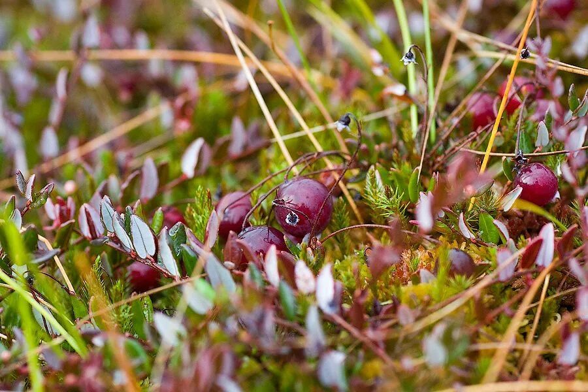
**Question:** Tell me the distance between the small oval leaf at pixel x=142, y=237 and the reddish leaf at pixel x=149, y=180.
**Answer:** around 2.9 cm

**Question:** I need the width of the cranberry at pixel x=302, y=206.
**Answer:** around 1.1 cm

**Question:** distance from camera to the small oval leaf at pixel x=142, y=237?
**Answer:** around 14.7 cm

